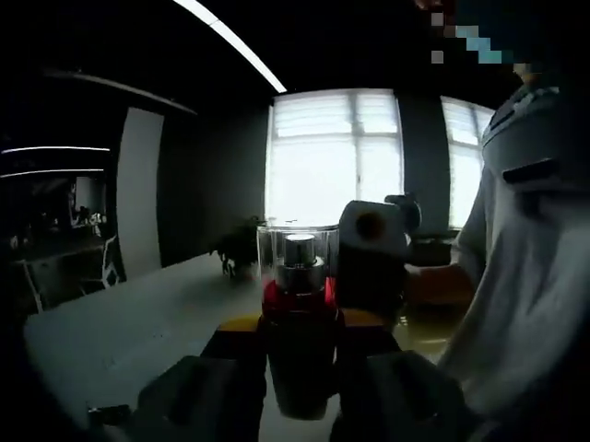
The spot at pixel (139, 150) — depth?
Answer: Approximately 77 inches
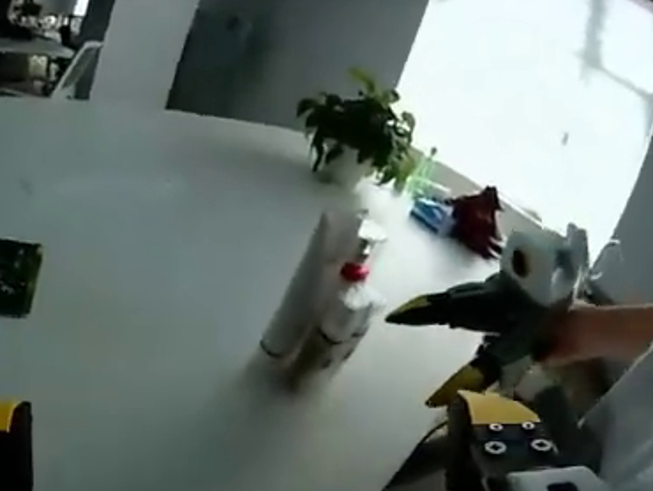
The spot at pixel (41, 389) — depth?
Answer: Approximately 9 inches
